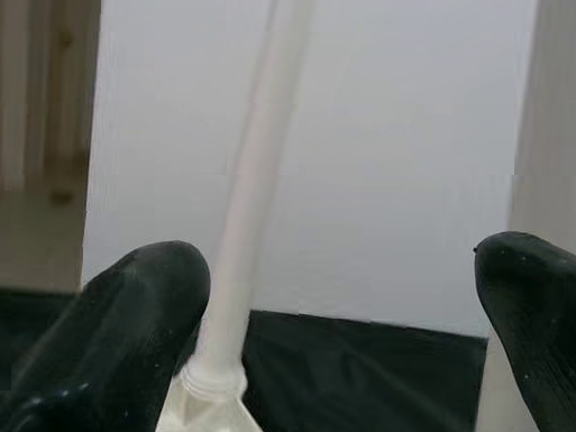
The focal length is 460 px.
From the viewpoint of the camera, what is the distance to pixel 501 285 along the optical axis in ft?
0.282

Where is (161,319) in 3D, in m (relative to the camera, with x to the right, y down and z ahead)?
(-0.020, 0.017, 0.073)

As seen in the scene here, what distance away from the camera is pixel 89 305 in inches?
2.68

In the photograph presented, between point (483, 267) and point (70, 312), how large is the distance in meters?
0.077

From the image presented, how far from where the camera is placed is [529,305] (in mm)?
77

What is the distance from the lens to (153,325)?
0.071 m

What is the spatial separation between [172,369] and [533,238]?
0.072 meters

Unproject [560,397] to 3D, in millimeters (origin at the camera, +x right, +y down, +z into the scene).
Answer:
(41, 28, 67)

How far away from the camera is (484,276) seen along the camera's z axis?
9.2 centimetres

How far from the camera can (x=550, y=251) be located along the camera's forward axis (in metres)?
0.078

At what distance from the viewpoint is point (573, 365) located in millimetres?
66

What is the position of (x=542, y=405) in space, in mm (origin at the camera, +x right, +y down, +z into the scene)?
(41, 31, 72)

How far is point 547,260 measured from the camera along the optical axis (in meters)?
0.075

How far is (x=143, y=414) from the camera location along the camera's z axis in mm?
69

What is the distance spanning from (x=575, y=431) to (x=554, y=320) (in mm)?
16
